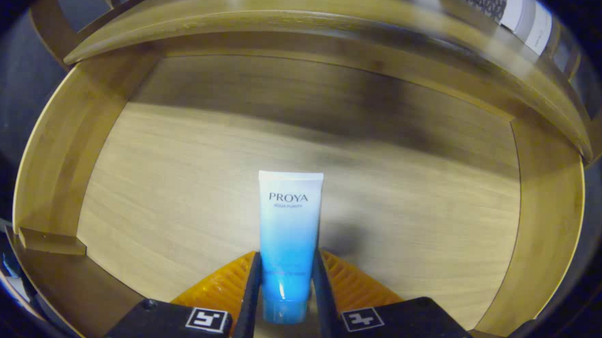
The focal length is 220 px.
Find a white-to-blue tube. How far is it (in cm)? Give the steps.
Location: (289, 239)
Edge pixels: (259, 247), (317, 247)
Apparent size = 317 - 259 = 58 px
True size ≈ 3.5 cm
Distance = focal length · true size / apparent size = 220 · 3.5 / 58 = 13.3 cm
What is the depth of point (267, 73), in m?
0.21
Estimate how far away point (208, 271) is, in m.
0.14
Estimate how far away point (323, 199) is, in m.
0.16
